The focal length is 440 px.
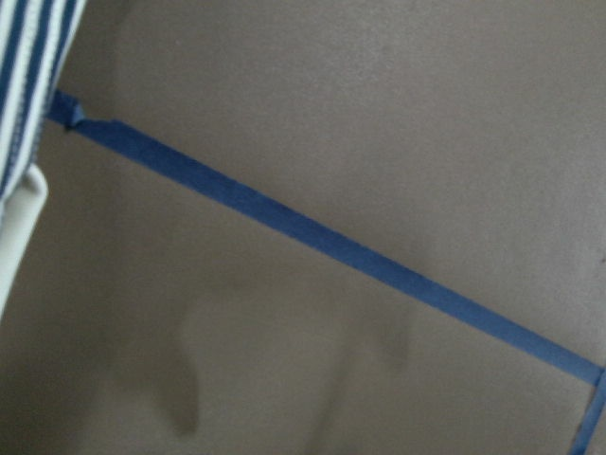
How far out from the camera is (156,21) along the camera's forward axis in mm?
148

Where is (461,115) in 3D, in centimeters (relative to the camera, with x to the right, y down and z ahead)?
(6.6, -4.7, 18.5)

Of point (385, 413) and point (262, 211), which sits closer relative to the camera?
point (262, 211)

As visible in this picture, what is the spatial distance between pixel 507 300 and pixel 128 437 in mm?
166

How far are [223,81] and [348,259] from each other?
0.268 ft

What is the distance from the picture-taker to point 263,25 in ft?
0.51

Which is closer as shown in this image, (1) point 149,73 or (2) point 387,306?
(1) point 149,73

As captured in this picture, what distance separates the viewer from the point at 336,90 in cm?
16.6

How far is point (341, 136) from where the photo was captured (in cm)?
16.8

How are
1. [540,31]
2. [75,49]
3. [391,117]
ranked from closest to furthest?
[75,49]
[391,117]
[540,31]

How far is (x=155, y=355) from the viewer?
0.515ft

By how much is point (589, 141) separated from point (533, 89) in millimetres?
40

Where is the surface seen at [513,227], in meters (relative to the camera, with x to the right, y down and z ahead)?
(0.094, 0.000, 0.197)

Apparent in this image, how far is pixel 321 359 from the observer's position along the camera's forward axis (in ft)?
0.57

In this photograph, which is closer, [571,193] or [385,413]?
[385,413]

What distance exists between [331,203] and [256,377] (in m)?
0.07

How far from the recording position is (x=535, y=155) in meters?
0.20

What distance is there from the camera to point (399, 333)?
18.4 centimetres

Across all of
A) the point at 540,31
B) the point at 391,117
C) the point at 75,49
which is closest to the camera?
the point at 75,49

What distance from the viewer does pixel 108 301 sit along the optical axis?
0.495 ft

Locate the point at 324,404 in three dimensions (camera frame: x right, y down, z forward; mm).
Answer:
(8, 72, 177)

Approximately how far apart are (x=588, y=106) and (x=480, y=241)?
86 millimetres

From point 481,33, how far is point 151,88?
0.14 meters
